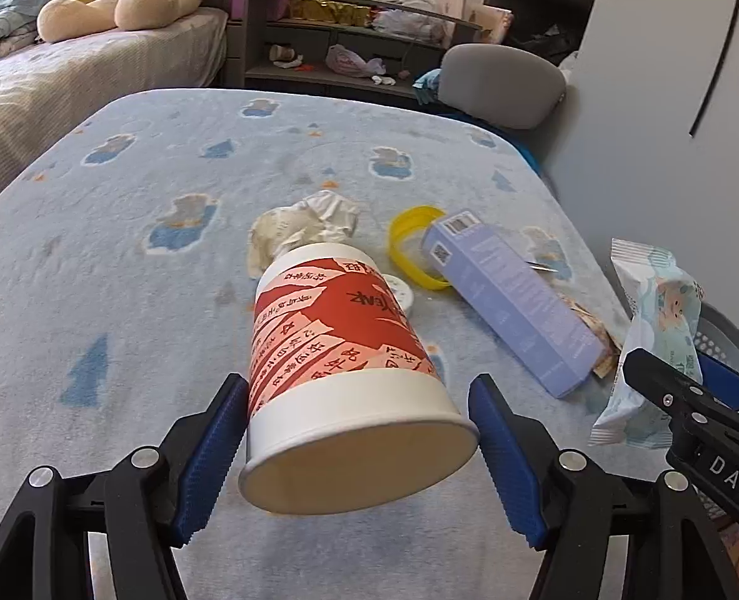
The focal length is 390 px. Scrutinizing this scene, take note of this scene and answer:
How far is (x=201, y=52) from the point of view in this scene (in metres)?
1.05

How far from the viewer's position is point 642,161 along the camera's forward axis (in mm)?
614

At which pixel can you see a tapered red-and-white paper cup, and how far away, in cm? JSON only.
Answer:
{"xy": [338, 360], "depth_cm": 9.5}

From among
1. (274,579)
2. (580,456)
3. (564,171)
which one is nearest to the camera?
(580,456)

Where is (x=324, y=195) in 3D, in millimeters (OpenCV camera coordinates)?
(-32, -76, 272)

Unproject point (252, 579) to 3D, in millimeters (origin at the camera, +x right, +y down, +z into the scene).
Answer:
(-51, 126, 134)

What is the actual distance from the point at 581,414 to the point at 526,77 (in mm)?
903

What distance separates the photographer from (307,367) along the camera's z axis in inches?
3.71

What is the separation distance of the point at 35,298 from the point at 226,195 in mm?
194

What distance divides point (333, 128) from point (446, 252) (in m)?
0.31

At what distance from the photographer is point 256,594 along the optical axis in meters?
0.13

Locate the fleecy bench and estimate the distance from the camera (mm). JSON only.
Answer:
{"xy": [107, 254], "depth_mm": 249}

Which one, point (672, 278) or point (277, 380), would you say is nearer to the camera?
point (277, 380)

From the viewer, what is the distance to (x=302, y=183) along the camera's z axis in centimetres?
36.3

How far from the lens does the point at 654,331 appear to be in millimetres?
145

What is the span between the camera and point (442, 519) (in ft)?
0.56

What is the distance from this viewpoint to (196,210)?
305mm

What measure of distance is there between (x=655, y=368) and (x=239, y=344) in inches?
8.77

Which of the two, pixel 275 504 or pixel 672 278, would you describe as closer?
pixel 275 504
